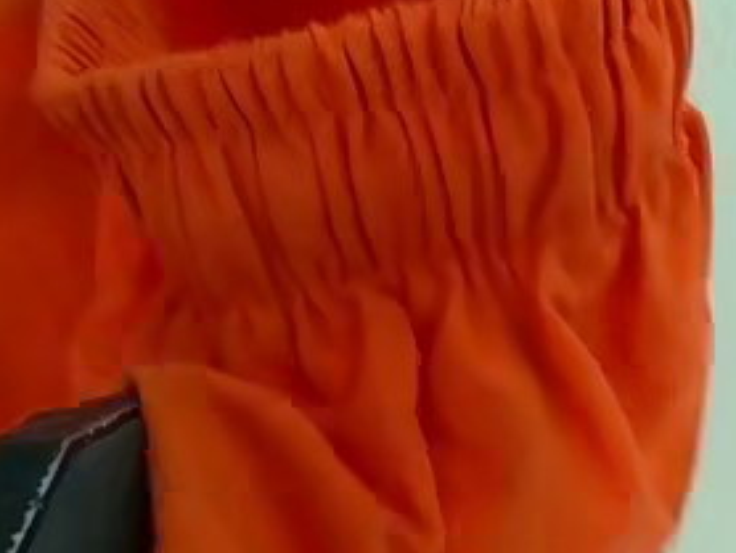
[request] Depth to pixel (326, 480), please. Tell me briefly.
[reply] Maybe 0.092 meters.
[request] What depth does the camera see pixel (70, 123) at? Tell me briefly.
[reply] 0.106 meters, roughly.
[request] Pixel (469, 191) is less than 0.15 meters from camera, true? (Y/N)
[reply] Y
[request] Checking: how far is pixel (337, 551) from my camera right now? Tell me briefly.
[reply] 0.091 meters, roughly.
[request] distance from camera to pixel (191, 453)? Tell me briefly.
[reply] 0.089 meters.
